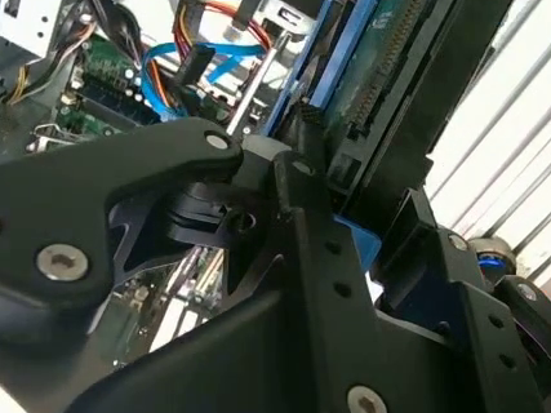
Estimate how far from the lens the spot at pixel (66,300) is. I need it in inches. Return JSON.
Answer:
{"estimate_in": 2.6}
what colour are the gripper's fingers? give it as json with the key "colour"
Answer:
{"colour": "black"}
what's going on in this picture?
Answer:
a dark gripper is close up against some electronics, with circuit boards, bundles of coloured wires and a white slatted surface around it.
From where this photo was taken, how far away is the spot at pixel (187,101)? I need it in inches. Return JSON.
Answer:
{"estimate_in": 16.5}
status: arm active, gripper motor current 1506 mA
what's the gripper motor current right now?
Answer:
1506 mA
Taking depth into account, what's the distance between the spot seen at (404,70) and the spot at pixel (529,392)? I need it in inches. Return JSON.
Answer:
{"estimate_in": 3.0}
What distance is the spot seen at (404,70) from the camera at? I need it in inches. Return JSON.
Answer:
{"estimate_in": 4.7}
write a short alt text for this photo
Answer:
a robot gripper reaching in among circuit boards and coloured wires.
